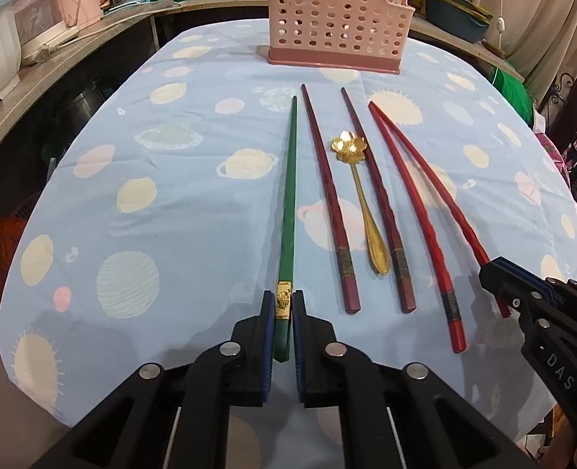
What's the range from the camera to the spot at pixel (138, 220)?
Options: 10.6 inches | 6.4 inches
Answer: 6.4 inches
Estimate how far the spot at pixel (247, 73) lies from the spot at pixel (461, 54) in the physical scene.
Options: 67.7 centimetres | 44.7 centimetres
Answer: 67.7 centimetres
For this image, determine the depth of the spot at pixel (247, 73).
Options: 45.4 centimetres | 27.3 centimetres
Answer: 27.3 centimetres
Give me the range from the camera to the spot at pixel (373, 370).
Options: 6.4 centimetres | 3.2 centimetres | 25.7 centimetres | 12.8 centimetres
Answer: 6.4 centimetres
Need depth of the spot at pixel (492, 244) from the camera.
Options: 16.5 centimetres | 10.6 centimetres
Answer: 16.5 centimetres
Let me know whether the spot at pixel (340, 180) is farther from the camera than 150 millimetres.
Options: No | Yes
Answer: Yes
